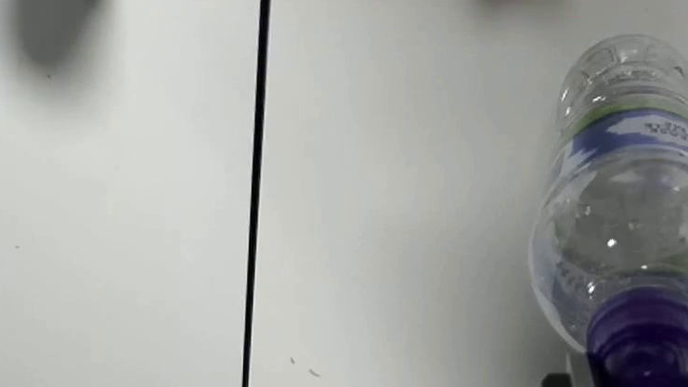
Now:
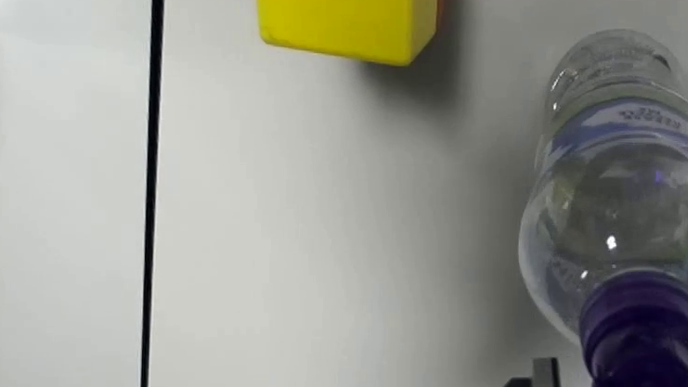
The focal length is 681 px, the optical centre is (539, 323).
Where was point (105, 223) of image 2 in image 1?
[216, 167]
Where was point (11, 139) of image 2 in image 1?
[133, 86]
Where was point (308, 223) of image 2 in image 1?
[410, 148]
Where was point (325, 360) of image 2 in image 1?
[425, 304]
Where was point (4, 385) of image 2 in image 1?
[115, 355]
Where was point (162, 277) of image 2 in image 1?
[267, 223]
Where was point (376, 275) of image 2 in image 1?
[476, 201]
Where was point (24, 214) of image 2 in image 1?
[142, 165]
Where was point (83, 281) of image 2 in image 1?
[193, 234]
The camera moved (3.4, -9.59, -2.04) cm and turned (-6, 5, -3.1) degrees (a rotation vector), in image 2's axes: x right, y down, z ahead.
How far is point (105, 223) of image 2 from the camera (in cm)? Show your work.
Same point in image 1: (216, 167)
Lens distortion: small
With the camera's turn undone = (216, 167) rotated by (6, -5, 3.1) degrees = (139, 60)
Parallax in y = 60 - 223 = -163 px
Pixels from centre = 60 - 323 = -263 px
Depth = (focal length * move down - pixels from centre * move ahead) / parallax = (681 * (-9.59) - (-263) * (-2.04)) / (-163) = (-6530.79 - 536.52) / (-163) = -7067.31 / (-163) = 43.4 cm
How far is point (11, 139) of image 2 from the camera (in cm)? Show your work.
Same point in image 1: (133, 86)
Lens distortion: small
With the camera's turn undone = (133, 86) rotated by (6, -5, 3.1) degrees = (43, -41)
Parallax in y = -41 - 139 = -180 px
Pixels from centre = -41 - 323 = -364 px
Depth = (focal length * move down - pixels from centre * move ahead) / parallax = (681 * (-9.59) - (-364) * (-2.04)) / (-180) = (-6530.79 - 742.56) / (-180) = -7273.35 / (-180) = 40.4 cm
